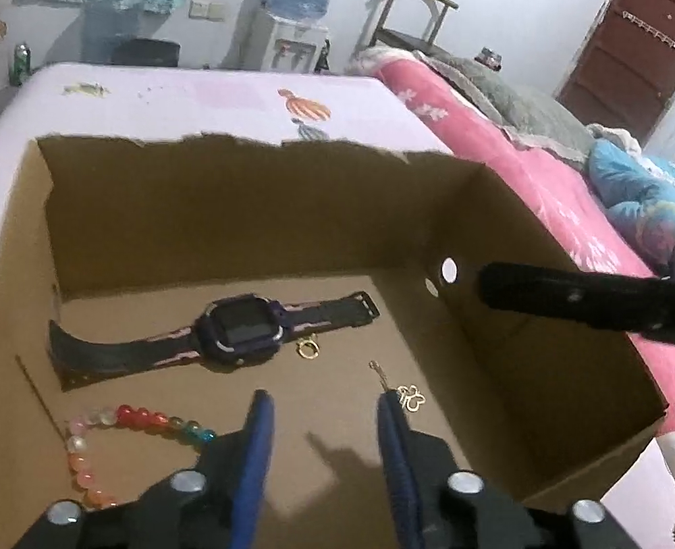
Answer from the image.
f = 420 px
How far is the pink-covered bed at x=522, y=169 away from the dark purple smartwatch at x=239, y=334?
About 0.466 meters.
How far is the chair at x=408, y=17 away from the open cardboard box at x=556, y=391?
About 2.079 meters.
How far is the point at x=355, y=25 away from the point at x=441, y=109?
About 1.494 meters.
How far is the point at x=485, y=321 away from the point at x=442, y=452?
About 0.216 meters.
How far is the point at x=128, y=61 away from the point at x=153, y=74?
About 0.989 meters.
